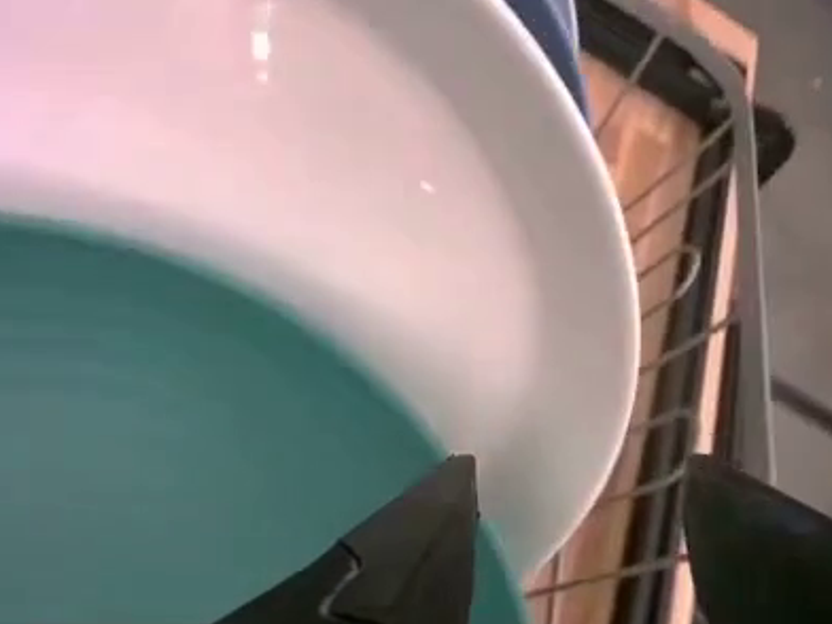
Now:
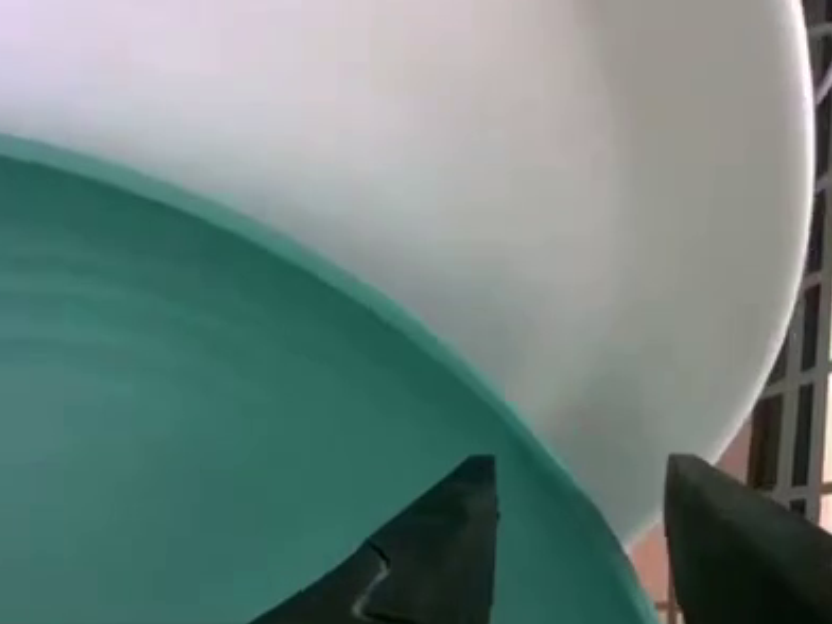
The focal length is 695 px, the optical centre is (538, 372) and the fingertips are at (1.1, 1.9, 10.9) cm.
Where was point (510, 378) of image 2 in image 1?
[450, 430]
